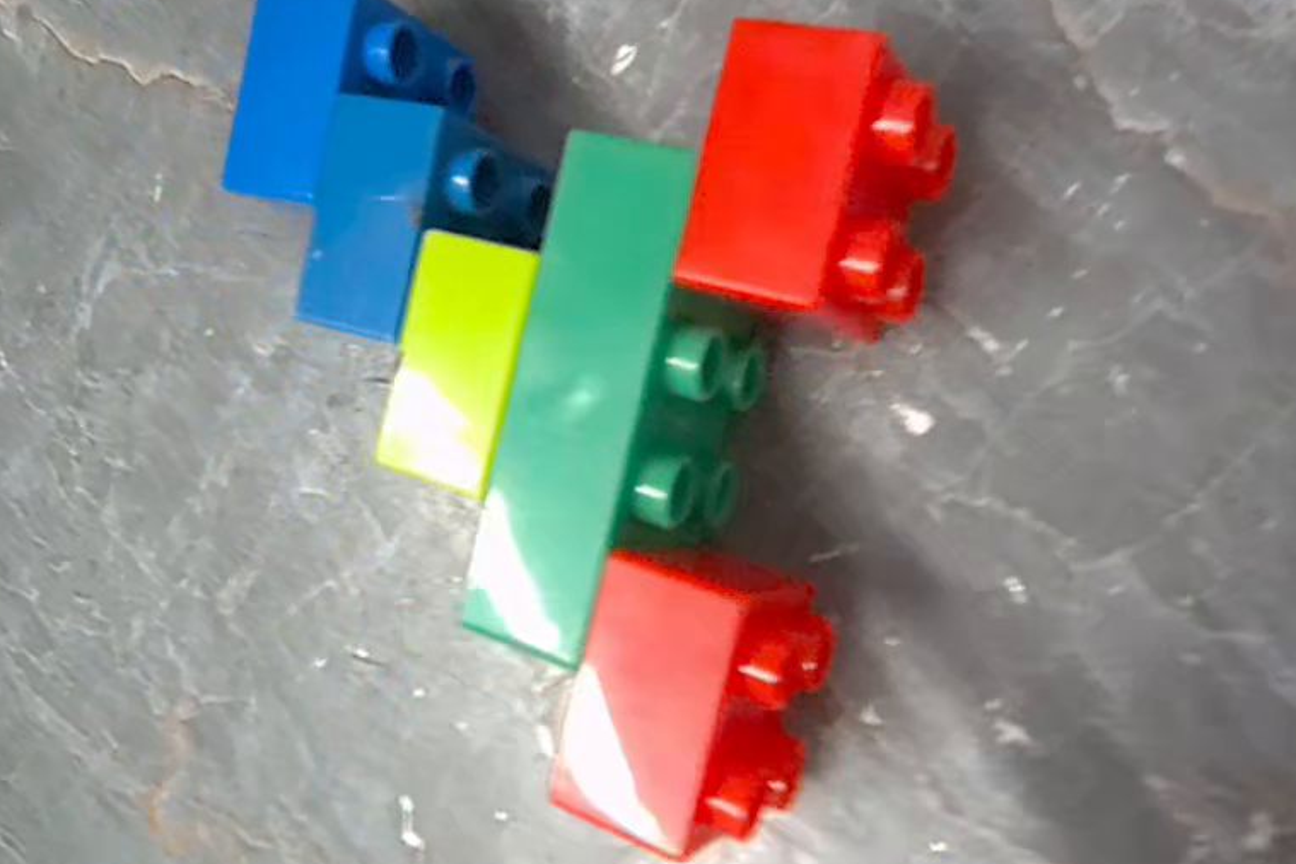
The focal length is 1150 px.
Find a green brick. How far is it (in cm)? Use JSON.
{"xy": [646, 362], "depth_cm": 14.4}
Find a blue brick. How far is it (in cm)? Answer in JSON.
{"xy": [338, 43], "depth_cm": 17.0}
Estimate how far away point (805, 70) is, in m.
0.14
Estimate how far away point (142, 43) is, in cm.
23.3
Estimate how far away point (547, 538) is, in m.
0.15
